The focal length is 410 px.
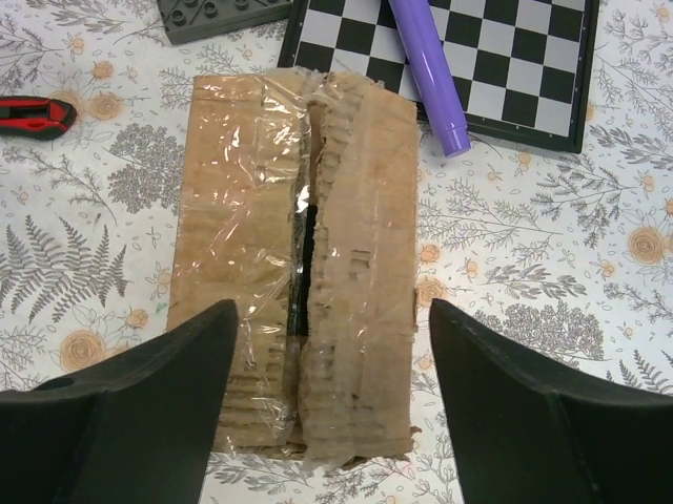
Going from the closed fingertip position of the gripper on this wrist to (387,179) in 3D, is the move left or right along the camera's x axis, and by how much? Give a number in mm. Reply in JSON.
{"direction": "right", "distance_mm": 25}

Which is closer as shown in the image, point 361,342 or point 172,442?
point 172,442

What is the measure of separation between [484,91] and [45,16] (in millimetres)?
449

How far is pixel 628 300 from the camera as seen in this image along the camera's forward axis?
0.419 m

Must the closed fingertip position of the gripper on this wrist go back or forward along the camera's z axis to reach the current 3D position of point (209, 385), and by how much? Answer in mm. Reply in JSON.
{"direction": "back", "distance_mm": 30}

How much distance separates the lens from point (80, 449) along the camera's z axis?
0.198ft

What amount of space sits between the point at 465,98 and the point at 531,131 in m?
0.075

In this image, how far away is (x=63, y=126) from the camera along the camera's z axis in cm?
39.0

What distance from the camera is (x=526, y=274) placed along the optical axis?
0.415 m

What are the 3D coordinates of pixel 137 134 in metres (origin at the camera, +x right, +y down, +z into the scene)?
(-0.197, -0.120, 0.404)

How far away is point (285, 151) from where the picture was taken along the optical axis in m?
0.189

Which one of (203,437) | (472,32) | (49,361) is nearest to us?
(203,437)

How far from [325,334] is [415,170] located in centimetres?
9.3

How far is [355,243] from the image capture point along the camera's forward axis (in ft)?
0.601

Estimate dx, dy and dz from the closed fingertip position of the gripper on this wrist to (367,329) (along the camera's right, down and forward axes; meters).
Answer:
(0.015, 0.013, 0.032)

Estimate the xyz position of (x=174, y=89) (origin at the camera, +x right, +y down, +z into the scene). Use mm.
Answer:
(-164, -168, 413)

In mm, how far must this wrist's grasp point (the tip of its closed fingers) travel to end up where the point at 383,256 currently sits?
49

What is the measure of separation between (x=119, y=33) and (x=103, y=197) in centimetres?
17.3

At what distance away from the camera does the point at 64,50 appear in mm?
409

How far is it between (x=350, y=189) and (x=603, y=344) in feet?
1.201

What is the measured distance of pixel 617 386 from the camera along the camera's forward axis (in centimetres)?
7.6

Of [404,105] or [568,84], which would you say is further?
[568,84]

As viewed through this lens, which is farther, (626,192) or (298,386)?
(626,192)

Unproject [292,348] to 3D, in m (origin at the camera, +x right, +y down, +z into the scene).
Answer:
(-0.020, 0.041, 0.185)

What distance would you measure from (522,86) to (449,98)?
0.326 feet

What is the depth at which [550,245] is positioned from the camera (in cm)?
42.1

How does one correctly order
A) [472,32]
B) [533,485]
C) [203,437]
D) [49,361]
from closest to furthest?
[533,485] < [203,437] < [49,361] < [472,32]
